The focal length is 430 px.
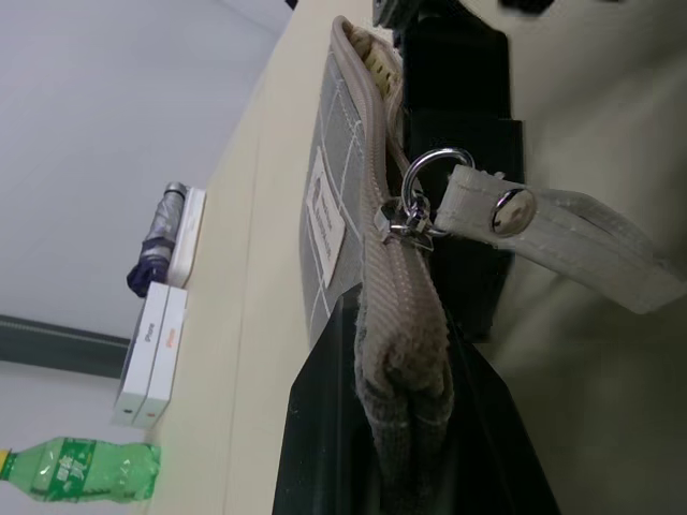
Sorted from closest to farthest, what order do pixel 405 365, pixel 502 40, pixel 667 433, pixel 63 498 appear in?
1. pixel 405 365
2. pixel 667 433
3. pixel 502 40
4. pixel 63 498

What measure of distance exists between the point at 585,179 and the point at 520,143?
1.9 cm

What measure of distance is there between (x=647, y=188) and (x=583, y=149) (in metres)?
0.02

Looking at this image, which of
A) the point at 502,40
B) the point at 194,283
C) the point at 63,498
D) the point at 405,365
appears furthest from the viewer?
the point at 194,283

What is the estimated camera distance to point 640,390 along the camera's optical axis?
8.2 centimetres

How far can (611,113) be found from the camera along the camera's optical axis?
0.10m

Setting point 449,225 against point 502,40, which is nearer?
point 449,225

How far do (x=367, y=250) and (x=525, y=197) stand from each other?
2.6 centimetres

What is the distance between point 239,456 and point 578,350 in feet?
0.74

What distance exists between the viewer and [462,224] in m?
0.07

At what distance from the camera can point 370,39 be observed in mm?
141

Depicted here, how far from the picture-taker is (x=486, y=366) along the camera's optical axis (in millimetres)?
68

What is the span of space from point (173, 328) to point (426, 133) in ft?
1.67

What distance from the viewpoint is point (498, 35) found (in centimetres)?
10.0

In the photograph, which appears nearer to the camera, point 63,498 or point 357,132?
point 357,132

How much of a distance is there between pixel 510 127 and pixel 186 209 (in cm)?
64.6

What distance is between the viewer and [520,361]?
0.10 m

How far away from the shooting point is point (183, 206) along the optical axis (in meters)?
0.67

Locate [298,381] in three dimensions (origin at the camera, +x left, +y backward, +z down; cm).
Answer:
(0.7, -6.7, 1.9)

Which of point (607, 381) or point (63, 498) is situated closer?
point (607, 381)

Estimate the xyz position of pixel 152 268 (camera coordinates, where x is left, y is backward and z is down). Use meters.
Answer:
(0.265, -0.582, 0.010)

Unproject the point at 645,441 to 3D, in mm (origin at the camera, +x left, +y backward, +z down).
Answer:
(-57, -79, 34)

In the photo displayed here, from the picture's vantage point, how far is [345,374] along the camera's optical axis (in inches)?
2.46
